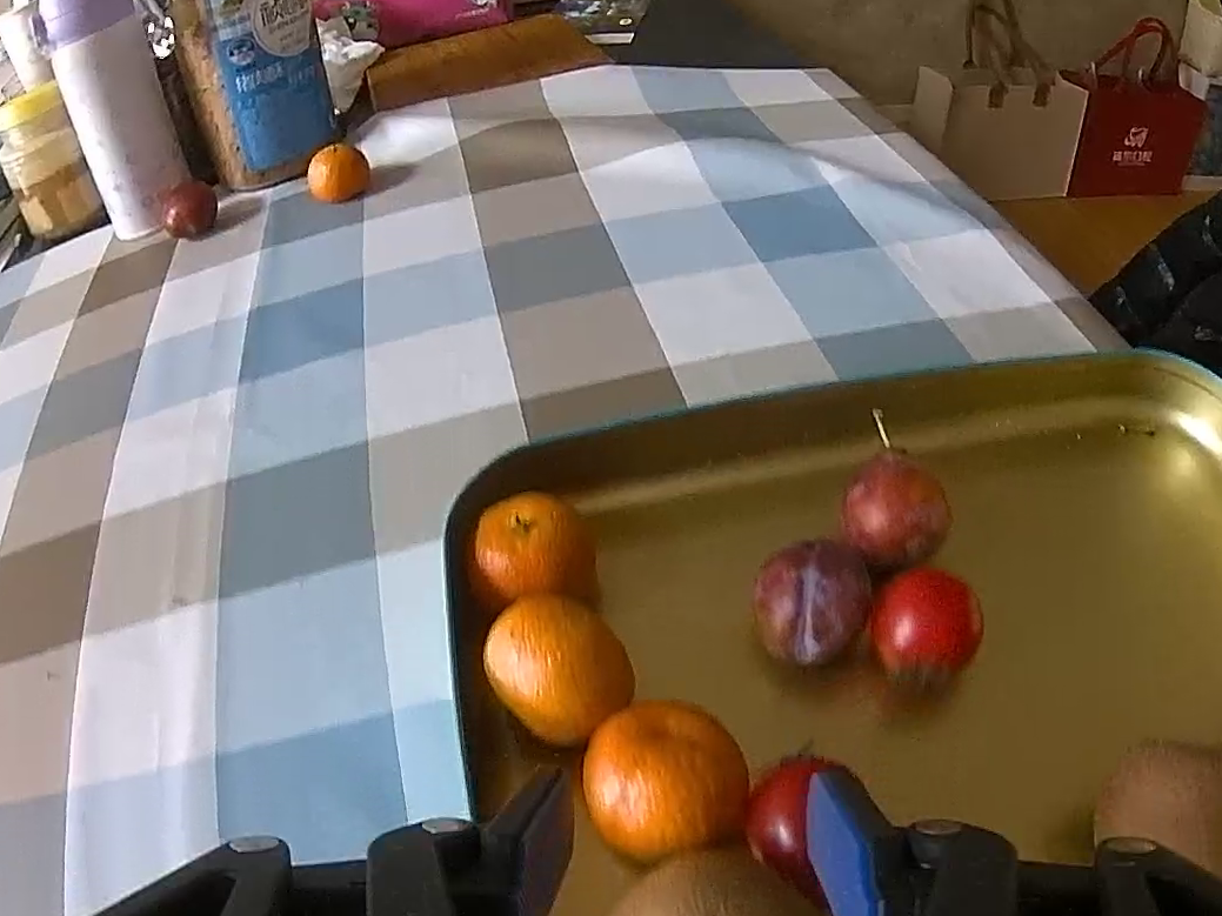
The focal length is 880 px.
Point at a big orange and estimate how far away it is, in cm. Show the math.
Location: (558, 667)
Endpoints: (507, 608), (602, 720)
Size in the image = √((602 - 507)² + (720 - 608)²) = 147 px
True size ≈ 4.0 cm
Distance = focal length × true size / size in the image = 880 × 4.0 / 147 = 23.9 cm
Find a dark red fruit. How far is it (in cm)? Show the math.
Location: (813, 593)
Endpoints: (803, 543), (823, 662)
Size in the image = √((823 - 803)² + (662 - 543)²) = 121 px
True size ≈ 3.6 cm
Distance = focal length × true size / size in the image = 880 × 3.6 / 121 = 26.2 cm
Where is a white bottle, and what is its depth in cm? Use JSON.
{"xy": [87, 14], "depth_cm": 34.6}
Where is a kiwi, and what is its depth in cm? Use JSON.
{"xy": [1192, 800], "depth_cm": 19.4}
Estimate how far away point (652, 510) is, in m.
0.31
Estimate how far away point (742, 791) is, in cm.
22.2
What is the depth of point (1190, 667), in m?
0.27
